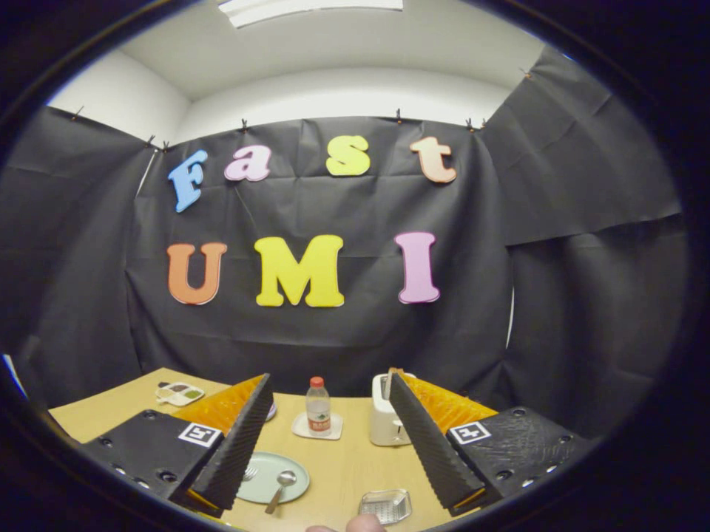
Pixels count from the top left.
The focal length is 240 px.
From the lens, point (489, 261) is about eighty-two centimetres away.
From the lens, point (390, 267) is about eighty-seven centimetres away.
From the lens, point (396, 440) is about forty centimetres away.
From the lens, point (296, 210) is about ninety centimetres away.
